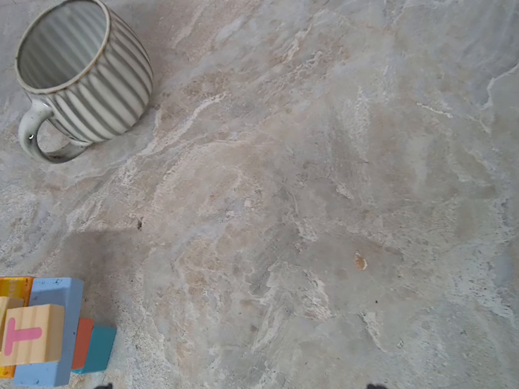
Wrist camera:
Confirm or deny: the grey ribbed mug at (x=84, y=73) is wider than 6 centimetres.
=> Yes
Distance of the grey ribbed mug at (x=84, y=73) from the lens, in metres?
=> 0.244 metres.
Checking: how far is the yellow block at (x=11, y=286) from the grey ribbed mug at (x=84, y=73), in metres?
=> approx 0.146 metres
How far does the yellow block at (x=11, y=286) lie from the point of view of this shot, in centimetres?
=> Maybe 22.3 centimetres.
